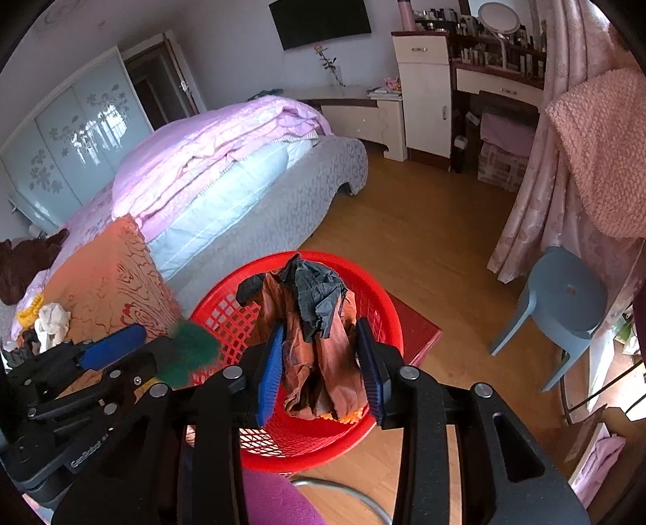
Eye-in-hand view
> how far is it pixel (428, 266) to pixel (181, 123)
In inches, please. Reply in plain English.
A string stretched from pixel (428, 266) to pixel (181, 123) would measure 64.8 inches.
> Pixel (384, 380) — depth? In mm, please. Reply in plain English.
The camera is separated from pixel (384, 380) by 72 millimeters.
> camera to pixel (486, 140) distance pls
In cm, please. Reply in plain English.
Seen from the camera, pixel (486, 140) lies at a depth of 95.6 centimeters.
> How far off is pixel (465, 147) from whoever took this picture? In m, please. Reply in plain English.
The estimated depth of pixel (465, 147) from the camera is 1.102 meters.
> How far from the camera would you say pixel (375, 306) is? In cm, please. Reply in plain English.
From where the picture was taken, pixel (375, 306) is about 20.7 centimeters away.
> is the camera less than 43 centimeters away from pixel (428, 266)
no
